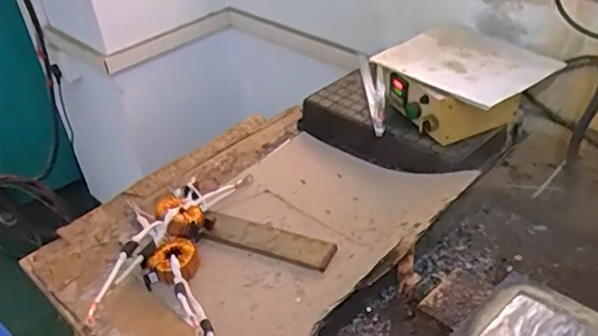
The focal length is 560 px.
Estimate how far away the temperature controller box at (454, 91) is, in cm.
95.5
